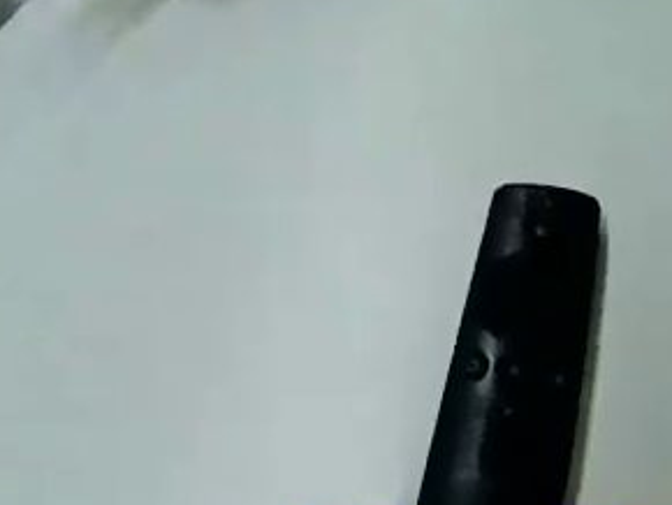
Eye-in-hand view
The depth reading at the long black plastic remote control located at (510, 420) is 4.4 inches.
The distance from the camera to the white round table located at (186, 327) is 7.3 inches.
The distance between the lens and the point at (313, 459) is 5.6 inches.
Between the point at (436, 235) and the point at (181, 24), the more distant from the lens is the point at (181, 24).
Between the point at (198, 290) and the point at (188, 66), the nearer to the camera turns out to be the point at (198, 290).
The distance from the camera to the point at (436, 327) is 6.1 inches.
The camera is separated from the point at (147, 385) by 6.9 inches.
